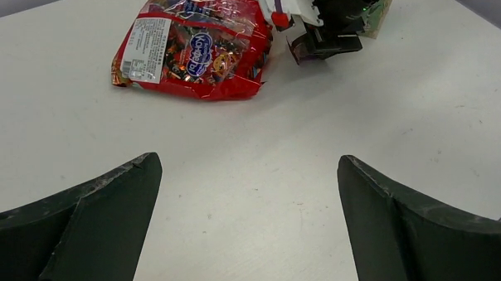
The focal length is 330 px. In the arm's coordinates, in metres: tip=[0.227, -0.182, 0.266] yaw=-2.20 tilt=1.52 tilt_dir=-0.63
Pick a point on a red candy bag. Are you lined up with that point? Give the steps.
Red candy bag: pixel (194, 43)
Going straight down, the gripper lands at: (235, 276)
Error right in the image ≈ -0.076 m
Error up in the image ≈ 0.306 m
Image right, in the arm's axes = (cos(yaw), sin(yaw)) = (cos(-2.20), sin(-2.20)) = (-0.589, -0.808)
Image up, in the arm's axes = (-sin(yaw), cos(yaw)) = (0.808, -0.589)
Move = error right * image right + error up * image up = -0.076 * (-0.589, -0.808) + 0.306 * (0.808, -0.589) = (0.292, -0.119) m
Goal = tip + move = (0.227, -0.182) + (0.292, -0.119) = (0.519, -0.301) m
Distance to move = sqrt(0.292^2 + (-0.119)^2) = 0.315 m
Lined up (within 0.02 m)? 0.315 >= 0.02, so no
